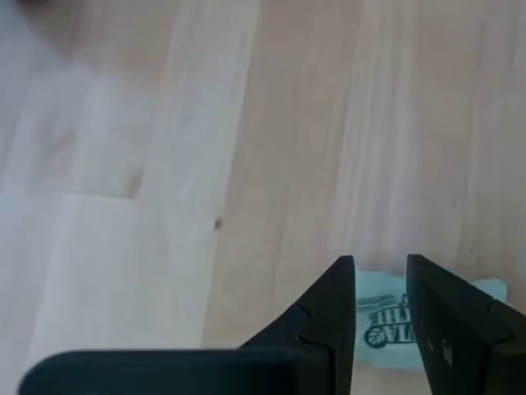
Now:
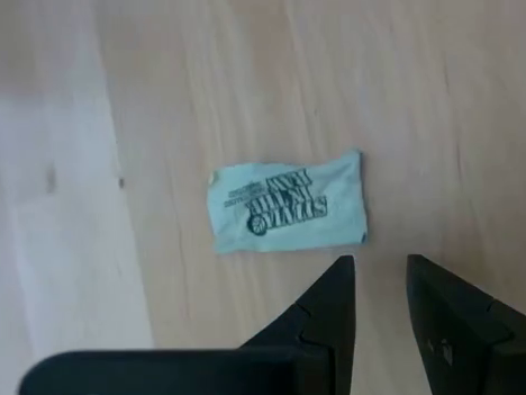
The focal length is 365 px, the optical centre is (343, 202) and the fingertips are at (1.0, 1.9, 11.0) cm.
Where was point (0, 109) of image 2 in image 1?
[102, 92]
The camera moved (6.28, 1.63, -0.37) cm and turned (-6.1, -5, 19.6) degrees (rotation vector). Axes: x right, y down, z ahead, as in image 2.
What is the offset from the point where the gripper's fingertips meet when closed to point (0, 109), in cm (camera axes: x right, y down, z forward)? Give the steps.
In image 1: (102, 92)
Lens distortion: small
Without the rotation = (102, 92) rotated by (6.1, 5, -19.6) degrees = (112, 137)
Disparity in x = 112 - 0 = 112 px
Pixels from centre = 112 - 343 = -231 px
Depth = (focal length * move right - pixels from centre * move ahead) / disparity = (365 * 6.28 - (-231) * (-0.37)) / 112 = (2292.2 - 85.47) / 112 = 2206.73 / 112 = 19.7 cm
Right of the camera ~ -18.7 cm
Down from the camera ~ -5.1 cm
From the fingertips = (right, down, depth) - fingertips = (-18.7, -5.1, 19.7) - (1.0, 1.9, 11.0) = (-19.7, -7.0, 8.7) cm
Between the fingers? no
